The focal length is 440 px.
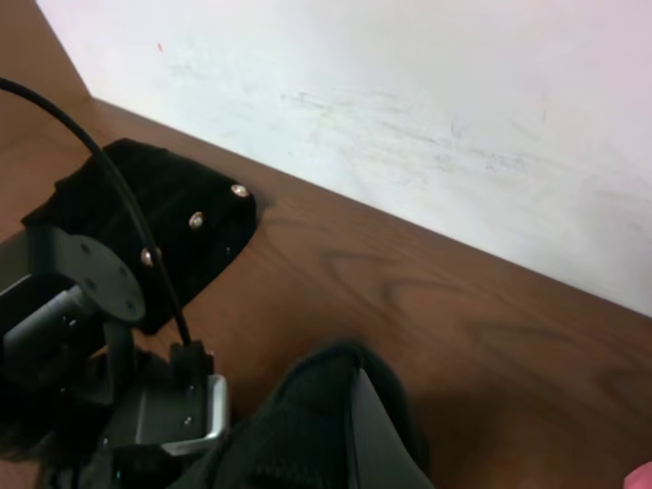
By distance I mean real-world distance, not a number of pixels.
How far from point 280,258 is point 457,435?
29.8 centimetres

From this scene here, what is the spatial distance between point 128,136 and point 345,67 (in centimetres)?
52.8

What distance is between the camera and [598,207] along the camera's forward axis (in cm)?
40.3

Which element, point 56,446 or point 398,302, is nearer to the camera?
point 56,446

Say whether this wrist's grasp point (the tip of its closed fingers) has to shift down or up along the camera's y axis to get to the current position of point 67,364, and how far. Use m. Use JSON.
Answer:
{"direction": "down", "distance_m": 0.028}

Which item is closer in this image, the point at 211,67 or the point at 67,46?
the point at 211,67

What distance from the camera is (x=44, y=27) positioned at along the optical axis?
84.1 centimetres

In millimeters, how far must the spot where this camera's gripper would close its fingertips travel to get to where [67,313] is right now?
174

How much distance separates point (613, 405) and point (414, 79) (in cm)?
36.4

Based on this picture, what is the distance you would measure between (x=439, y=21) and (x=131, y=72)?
60.7 centimetres

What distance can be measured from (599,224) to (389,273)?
23.0 centimetres

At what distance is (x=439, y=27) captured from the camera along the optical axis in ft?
1.251

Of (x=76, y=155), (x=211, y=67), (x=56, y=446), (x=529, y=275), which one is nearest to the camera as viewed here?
(x=56, y=446)

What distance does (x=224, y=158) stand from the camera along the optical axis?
2.441 feet

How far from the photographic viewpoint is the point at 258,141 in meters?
0.681

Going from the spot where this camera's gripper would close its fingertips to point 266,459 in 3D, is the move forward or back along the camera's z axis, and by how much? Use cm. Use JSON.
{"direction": "back", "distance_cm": 3.6}

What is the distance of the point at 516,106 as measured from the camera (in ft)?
1.268

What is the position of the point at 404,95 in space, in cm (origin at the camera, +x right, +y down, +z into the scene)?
(8.1, -15.5, 45.5)

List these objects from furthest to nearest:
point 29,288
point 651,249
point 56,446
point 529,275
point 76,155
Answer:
point 76,155 → point 529,275 → point 651,249 → point 56,446 → point 29,288

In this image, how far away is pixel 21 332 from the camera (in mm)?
207

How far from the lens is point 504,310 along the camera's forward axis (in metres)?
0.484

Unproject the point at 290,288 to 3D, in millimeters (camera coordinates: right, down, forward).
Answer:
(-44, 54, 547)

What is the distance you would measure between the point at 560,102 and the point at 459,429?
1.002 ft

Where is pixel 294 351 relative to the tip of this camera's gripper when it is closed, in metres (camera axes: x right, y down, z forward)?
(-0.037, 0.083, 0.394)

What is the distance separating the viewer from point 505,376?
0.436m

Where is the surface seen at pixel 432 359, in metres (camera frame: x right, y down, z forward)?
(0.112, 0.120, 0.459)

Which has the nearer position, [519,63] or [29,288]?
[29,288]
